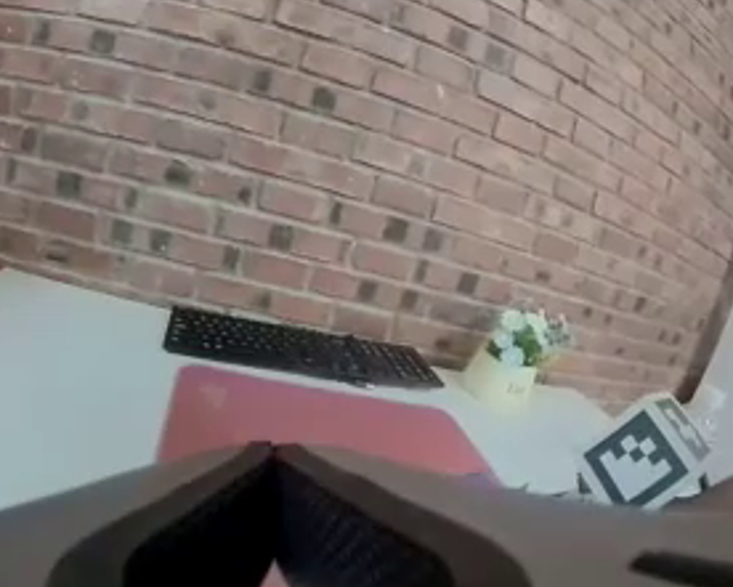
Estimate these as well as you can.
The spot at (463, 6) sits 61 centimeters from the camera.
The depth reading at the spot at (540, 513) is 8 centimeters.
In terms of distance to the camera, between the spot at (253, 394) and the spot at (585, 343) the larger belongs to the spot at (585, 343).
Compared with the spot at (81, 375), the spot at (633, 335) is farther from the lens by 65 centimeters.
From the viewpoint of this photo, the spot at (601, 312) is 95 centimeters away.
